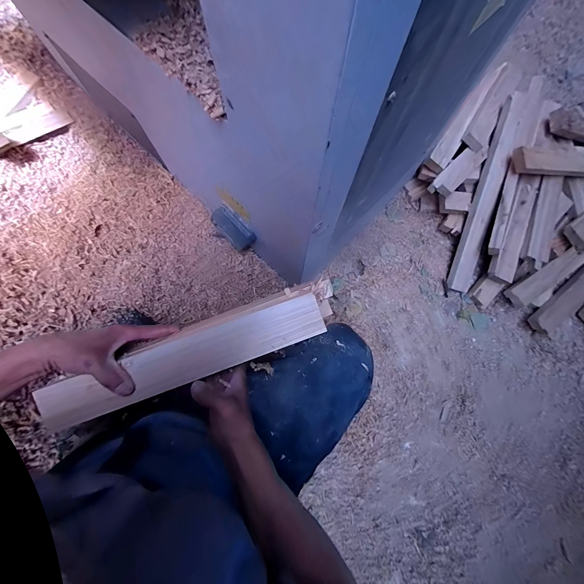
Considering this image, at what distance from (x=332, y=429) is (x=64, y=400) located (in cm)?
39.3

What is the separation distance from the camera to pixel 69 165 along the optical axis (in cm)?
85.9

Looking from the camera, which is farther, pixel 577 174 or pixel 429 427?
pixel 577 174

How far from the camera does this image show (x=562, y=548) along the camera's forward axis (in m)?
0.700

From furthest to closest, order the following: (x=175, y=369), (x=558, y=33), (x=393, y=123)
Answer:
(x=558, y=33) > (x=175, y=369) > (x=393, y=123)

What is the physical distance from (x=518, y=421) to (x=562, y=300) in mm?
388

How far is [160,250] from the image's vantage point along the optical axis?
769mm

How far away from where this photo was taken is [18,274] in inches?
26.44

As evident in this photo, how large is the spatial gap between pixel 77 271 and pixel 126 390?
50.1cm

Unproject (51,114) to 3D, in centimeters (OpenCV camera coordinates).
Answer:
(-73.0, -54.0, 84.3)

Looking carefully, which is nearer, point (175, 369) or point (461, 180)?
point (175, 369)

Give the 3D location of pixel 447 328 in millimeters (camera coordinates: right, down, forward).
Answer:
(482, 114, 860)

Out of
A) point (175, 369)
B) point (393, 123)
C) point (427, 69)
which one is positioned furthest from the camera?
point (175, 369)

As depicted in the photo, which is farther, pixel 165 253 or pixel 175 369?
pixel 165 253

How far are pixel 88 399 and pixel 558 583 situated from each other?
43.62 inches

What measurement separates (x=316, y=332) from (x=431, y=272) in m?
0.653

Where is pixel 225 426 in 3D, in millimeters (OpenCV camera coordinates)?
(-88, 179, 369)

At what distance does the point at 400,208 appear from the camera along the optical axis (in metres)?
0.934

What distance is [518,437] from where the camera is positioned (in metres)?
0.769

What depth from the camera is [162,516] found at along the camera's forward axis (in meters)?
0.254

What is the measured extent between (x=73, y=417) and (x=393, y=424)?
0.742 m

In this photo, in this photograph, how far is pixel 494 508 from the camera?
0.724m

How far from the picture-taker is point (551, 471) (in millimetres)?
754
